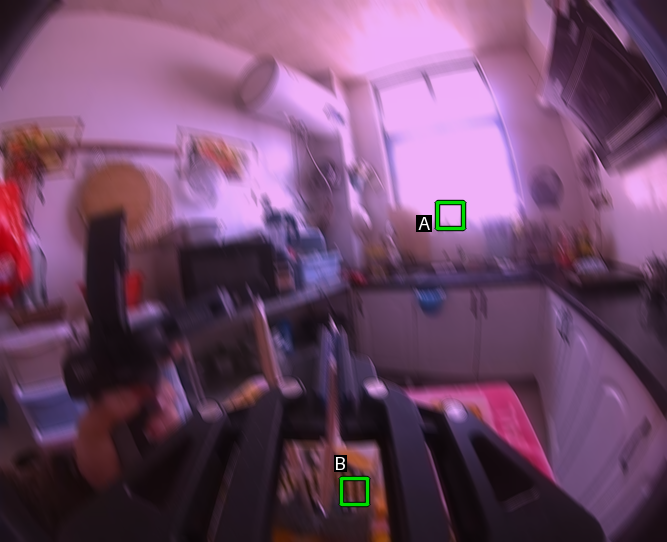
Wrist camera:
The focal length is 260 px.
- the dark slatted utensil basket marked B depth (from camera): 0.3 metres
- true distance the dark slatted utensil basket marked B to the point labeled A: 2.1 metres
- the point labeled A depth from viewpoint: 1.9 metres
